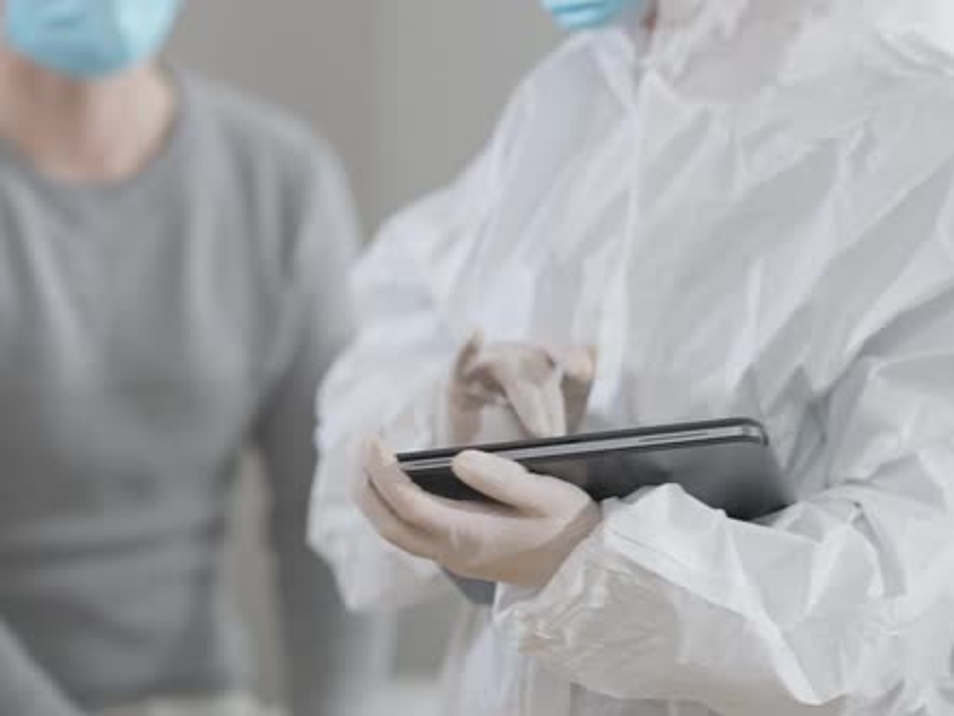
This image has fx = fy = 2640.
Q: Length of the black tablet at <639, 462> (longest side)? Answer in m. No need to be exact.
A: Roughly 0.2 m.
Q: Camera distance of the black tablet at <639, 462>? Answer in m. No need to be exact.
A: 1.6 m.
